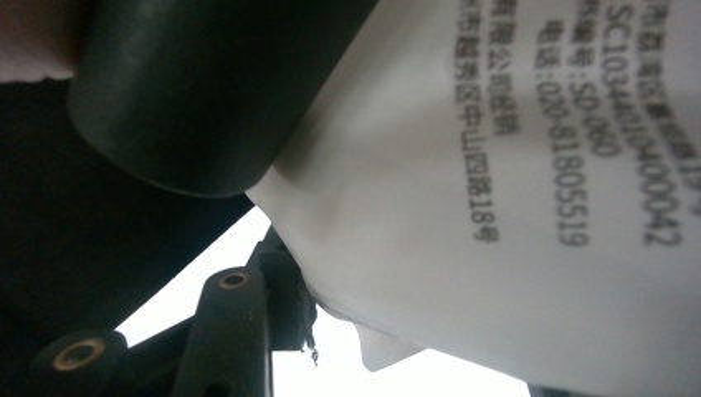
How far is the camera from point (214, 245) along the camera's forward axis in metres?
0.418
